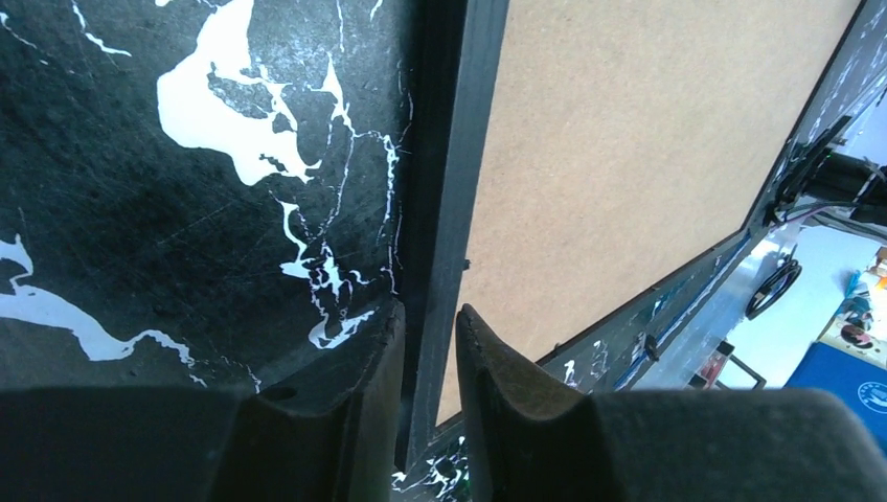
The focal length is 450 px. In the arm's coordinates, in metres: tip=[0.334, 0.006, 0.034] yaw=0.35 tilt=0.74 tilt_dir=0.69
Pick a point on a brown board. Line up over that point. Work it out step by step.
Brown board: pixel (654, 89)
Where the gripper would land: (415, 299)
Gap right in the image ≈ 0.138 m
Gap up in the image ≈ 0.042 m
Image right, in the arm's axes = (cos(yaw), sin(yaw)) = (cos(0.35), sin(0.35)) = (0.939, 0.343)
Image up, in the arm's axes = (-sin(yaw), cos(yaw)) = (-0.343, 0.939)
Move = gap right * image right + gap up * image up = 0.138 * (0.939, 0.343) + 0.042 * (-0.343, 0.939) = (0.115, 0.087) m
Goal = tip + move = (0.334, 0.006) + (0.115, 0.087) = (0.449, 0.093) m
Length of the move = sqrt(0.115^2 + 0.087^2) = 0.144 m
Lined up already (within 0.02 m)? 0.144 >= 0.02, so no
